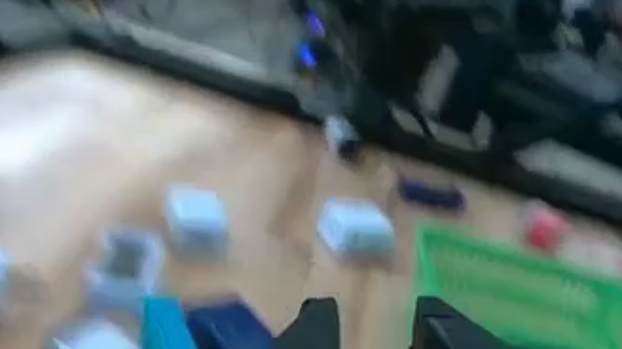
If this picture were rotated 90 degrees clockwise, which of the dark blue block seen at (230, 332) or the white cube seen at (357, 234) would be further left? the dark blue block
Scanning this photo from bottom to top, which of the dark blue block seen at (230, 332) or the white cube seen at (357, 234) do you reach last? the white cube
